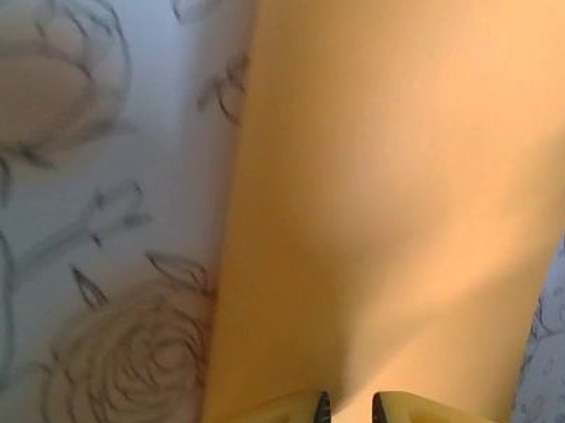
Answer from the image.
**Question:** How far would I have to move to get from pixel (368, 187) to pixel (115, 214) in a straight line?
[A] 69 mm [B] 36 mm
**Answer:** [B]

**Question:** How far is pixel (94, 200) from me, looking through this camera?
[A] 100 mm [B] 65 mm
**Answer:** [B]

**Question:** Has pixel (532, 376) got more than 290 mm of space between it and the camera?
[A] No [B] Yes
**Answer:** [A]

